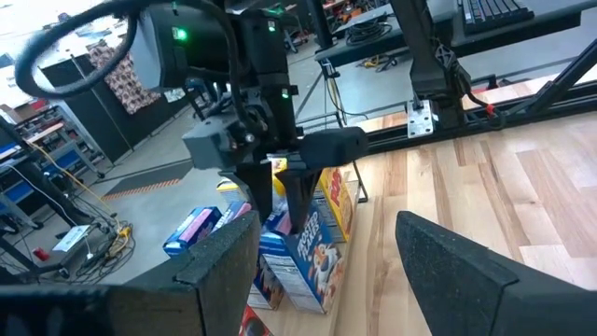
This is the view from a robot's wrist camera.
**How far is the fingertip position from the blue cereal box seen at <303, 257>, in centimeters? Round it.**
22

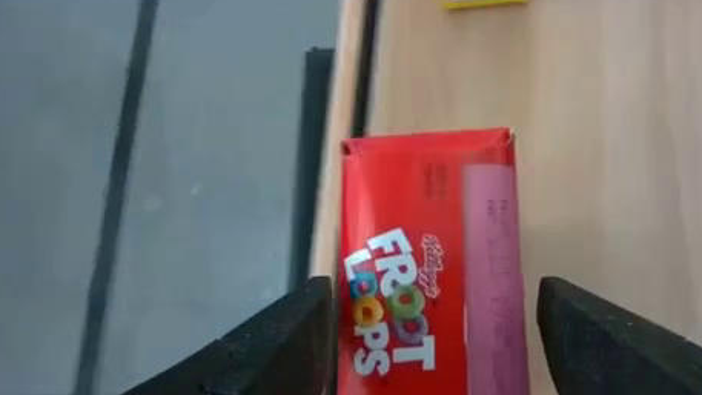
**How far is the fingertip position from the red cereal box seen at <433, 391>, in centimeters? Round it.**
2

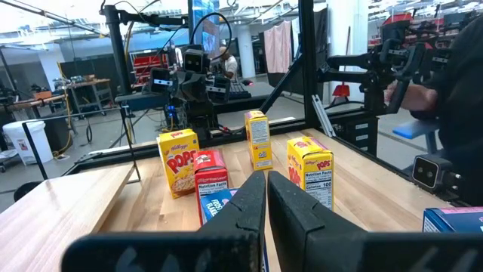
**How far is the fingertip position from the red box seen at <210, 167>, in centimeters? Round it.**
22

